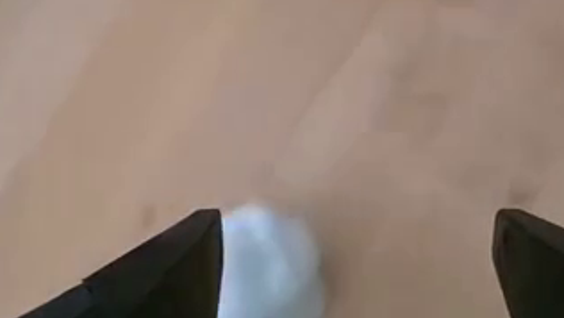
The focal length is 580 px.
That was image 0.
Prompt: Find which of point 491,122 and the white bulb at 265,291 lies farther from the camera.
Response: point 491,122

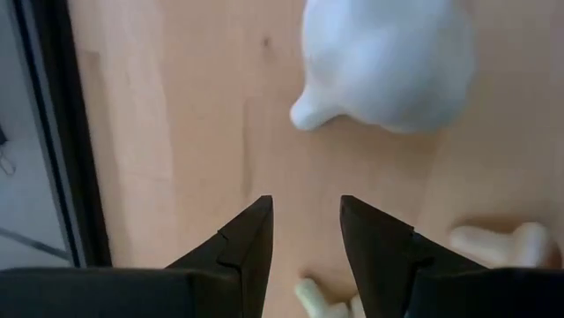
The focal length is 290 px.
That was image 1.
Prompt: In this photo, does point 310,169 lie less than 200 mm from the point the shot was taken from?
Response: yes

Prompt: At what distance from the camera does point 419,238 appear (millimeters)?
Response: 70 mm

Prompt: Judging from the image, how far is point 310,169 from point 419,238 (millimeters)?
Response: 82 mm

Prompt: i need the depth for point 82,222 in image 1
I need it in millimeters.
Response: 204 mm

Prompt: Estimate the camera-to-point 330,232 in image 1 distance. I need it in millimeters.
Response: 157 mm

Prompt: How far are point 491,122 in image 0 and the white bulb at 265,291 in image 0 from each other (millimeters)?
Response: 116 mm

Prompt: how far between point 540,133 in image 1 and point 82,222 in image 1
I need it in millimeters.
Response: 269 mm

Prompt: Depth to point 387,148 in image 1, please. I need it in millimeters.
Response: 132 mm

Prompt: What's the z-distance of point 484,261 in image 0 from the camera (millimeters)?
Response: 227 mm

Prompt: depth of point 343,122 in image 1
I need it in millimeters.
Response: 135 mm

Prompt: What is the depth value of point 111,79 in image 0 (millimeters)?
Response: 251 mm

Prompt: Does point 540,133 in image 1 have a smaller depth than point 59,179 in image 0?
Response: yes

